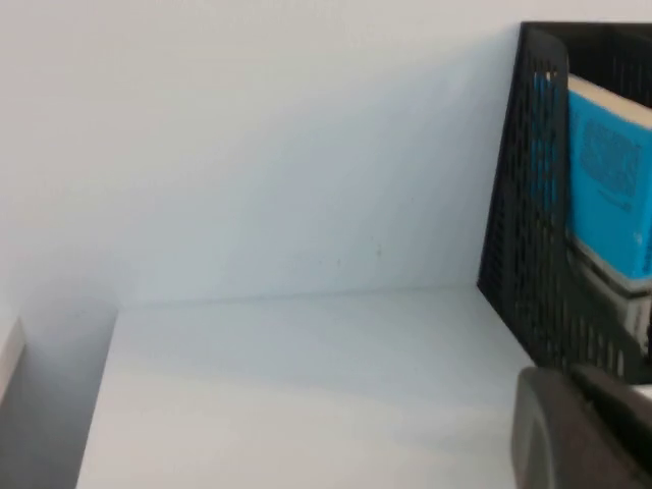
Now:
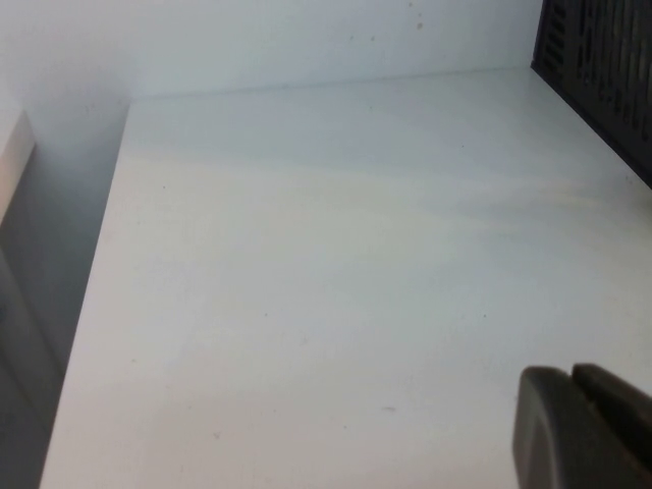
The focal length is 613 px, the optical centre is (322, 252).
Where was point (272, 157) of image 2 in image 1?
[245, 376]
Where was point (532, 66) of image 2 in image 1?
[477, 285]
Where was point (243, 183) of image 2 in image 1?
[217, 406]
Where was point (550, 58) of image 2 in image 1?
[492, 283]
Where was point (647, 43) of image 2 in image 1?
[568, 298]
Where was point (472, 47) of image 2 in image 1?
[425, 269]
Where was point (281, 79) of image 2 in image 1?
[257, 292]
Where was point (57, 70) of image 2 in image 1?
[55, 284]
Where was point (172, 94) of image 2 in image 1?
[158, 303]
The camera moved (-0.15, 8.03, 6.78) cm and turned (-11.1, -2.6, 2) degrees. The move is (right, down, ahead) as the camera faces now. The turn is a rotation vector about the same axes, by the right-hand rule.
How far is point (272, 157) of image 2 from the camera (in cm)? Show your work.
Match in image 1: (245, 376)
Lens distortion: small
With the camera's turn undone = (245, 376) rotated by (11.1, 2.6, -2) degrees = (277, 257)
Parallax in y = 257 - 157 = 100 px
Pixels from centre = 257 - 252 = 5 px
Depth = (focal length × move down - pixels from centre × move ahead) / parallax = (613 × 8.03 - 5 × 6.78) / 100 = (4922.39 - 33.9) / 100 = 4888.49 / 100 = 48.9 cm
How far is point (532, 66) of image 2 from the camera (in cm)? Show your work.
Match in image 1: (477, 285)
Lens distortion: small
With the camera's turn undone = (477, 285) rotated by (11.1, 2.6, -2) degrees = (508, 159)
Parallax in y = 159 - 66 = 93 px
Pixels from centre = 159 - 252 = -93 px
Depth = (focal length × move down - pixels from centre × move ahead) / parallax = (613 × 8.03 - (-93) × 6.78) / 93 = (4922.39 - (-630.54)) / 93 = 5552.93 / 93 = 59.7 cm
